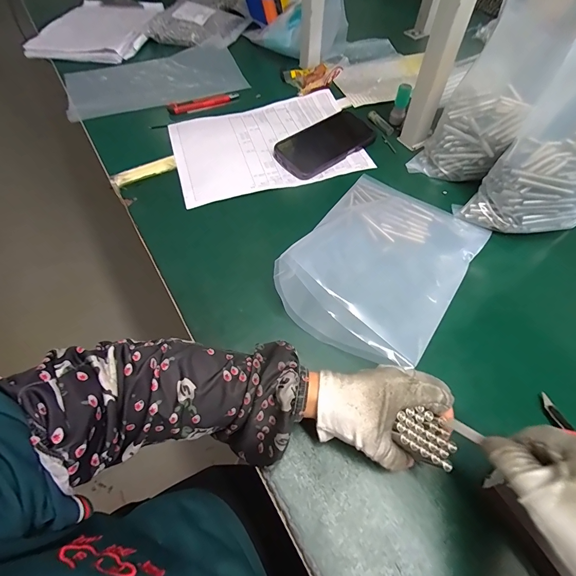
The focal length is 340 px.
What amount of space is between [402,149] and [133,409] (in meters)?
0.54

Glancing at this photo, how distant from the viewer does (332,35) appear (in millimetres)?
717

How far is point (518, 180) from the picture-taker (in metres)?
0.40

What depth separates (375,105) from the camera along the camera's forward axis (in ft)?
2.11

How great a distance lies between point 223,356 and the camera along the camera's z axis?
0.30 m

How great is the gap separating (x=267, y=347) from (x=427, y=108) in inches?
17.21

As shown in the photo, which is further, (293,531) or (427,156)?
(427,156)

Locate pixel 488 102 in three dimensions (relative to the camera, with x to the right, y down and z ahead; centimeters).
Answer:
(26.9, -25.0, 46.2)

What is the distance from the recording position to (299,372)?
11.45 inches

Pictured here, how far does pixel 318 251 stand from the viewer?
0.36 metres

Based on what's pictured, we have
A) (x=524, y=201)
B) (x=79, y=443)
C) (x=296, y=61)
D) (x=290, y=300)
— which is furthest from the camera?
(x=296, y=61)

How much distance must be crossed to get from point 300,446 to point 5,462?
0.701 ft

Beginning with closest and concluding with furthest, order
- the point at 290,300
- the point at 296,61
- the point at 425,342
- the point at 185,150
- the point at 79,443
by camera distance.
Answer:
the point at 79,443, the point at 425,342, the point at 290,300, the point at 185,150, the point at 296,61

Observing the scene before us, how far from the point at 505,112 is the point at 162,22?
0.77 meters

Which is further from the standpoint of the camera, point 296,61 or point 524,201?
point 296,61

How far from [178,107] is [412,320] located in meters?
0.56

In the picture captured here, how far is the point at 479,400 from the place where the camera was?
13.46 inches

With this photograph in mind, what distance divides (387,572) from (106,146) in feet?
2.54

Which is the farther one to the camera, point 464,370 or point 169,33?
point 169,33

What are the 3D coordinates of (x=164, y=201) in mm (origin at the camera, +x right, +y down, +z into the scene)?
(-176, -124, 489)

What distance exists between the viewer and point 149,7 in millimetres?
938

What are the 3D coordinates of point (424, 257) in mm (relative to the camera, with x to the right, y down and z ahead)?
(169, -38, 424)

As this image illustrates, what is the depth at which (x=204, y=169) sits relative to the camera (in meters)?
0.53
